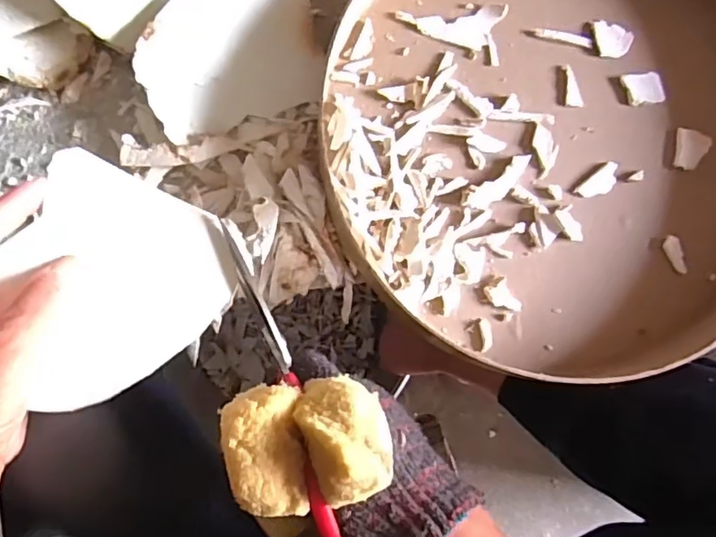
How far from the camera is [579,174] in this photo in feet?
1.304

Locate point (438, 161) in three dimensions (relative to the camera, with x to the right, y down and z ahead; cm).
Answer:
(5.1, -6.8, 38.9)

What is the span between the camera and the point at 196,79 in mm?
369

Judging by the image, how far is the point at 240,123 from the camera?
38.0cm

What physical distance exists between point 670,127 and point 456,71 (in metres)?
0.149

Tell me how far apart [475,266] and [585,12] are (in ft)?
0.619

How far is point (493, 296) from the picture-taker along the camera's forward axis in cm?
37.9

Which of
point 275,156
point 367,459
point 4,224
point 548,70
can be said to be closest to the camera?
point 367,459

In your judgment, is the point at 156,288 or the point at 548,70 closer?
the point at 156,288

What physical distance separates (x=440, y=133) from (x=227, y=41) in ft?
0.484

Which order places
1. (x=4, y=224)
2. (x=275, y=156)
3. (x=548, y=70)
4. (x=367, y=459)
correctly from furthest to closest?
(x=548, y=70)
(x=275, y=156)
(x=4, y=224)
(x=367, y=459)

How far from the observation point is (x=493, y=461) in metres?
0.900

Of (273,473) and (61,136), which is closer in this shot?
(273,473)

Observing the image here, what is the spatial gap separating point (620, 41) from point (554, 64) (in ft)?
0.156

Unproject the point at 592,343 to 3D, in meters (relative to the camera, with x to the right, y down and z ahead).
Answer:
(0.150, 0.050, 0.384)

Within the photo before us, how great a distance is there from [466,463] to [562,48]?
2.213 ft

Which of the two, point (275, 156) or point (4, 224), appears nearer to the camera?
point (4, 224)

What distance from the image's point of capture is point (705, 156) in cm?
40.4

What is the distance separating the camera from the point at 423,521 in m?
0.273

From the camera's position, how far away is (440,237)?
37.5cm

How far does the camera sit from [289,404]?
0.880 feet

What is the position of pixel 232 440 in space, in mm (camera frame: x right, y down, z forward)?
(-57, 78, 254)

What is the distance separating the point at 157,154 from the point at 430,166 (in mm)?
175
